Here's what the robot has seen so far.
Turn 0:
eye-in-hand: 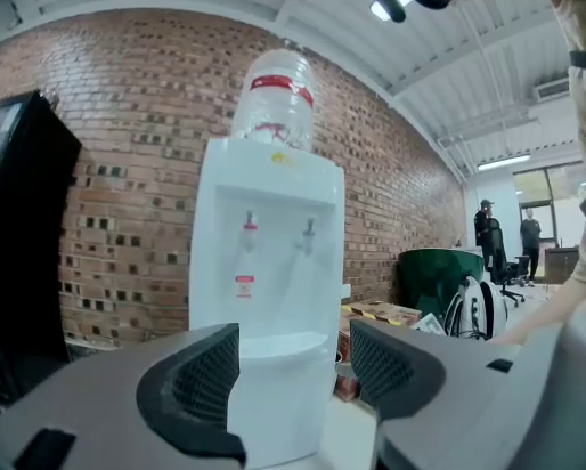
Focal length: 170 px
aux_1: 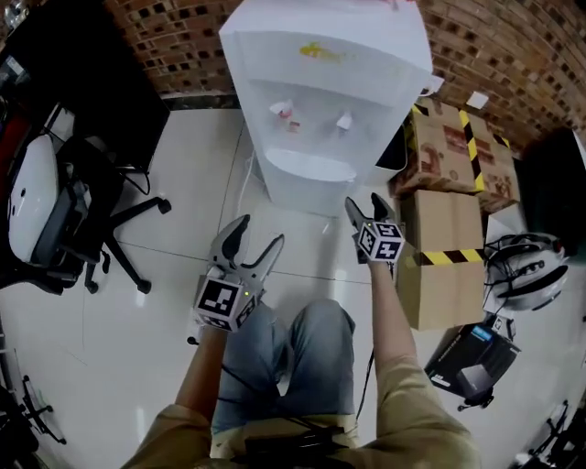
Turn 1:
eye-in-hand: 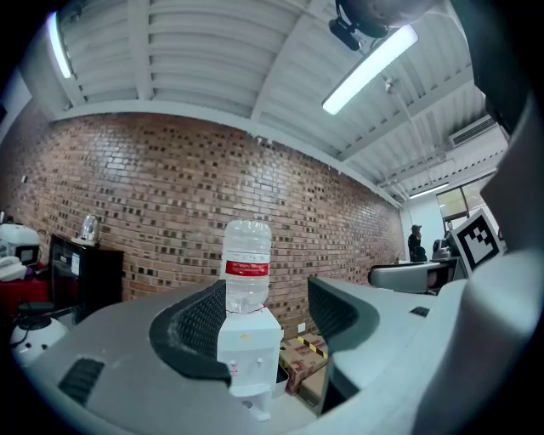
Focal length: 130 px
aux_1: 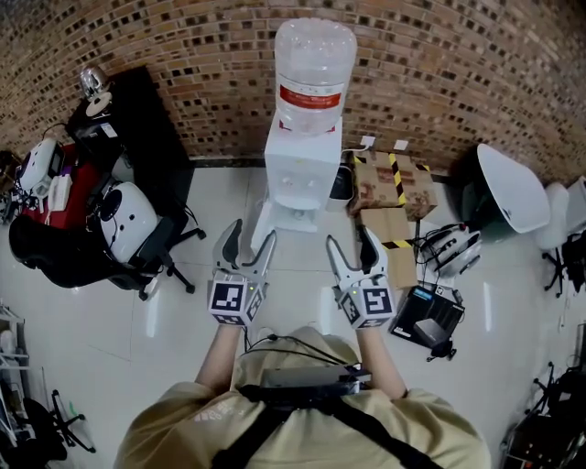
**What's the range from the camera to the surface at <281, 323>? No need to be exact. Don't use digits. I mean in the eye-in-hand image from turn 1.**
Nine hundred eighty-one millimetres

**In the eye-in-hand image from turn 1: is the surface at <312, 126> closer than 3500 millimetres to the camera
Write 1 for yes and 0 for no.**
1

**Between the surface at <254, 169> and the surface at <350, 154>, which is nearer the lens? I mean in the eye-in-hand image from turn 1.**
The surface at <254, 169>

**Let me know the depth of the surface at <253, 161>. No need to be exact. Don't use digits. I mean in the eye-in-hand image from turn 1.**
One thousand two hundred forty-nine millimetres

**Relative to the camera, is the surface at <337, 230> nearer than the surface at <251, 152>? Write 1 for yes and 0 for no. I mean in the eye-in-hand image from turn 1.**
0

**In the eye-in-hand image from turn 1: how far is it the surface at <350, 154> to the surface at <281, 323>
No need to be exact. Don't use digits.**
Two thousand six hundred fifty-three millimetres

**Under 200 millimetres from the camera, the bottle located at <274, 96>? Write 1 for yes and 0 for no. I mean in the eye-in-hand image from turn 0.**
0

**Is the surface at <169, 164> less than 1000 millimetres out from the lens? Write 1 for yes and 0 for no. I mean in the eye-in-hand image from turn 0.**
1

